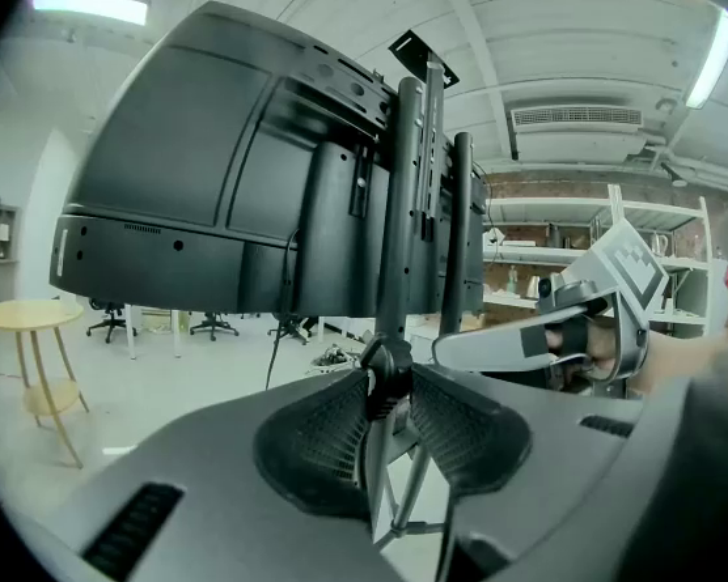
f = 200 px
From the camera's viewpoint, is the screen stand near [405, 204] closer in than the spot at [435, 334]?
Yes
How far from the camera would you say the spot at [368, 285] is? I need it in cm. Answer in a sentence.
The depth of the spot at [368, 285] is 36.0 centimetres.
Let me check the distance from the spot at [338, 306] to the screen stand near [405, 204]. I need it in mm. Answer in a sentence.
The spot at [338, 306] and the screen stand near [405, 204] are 199 millimetres apart.
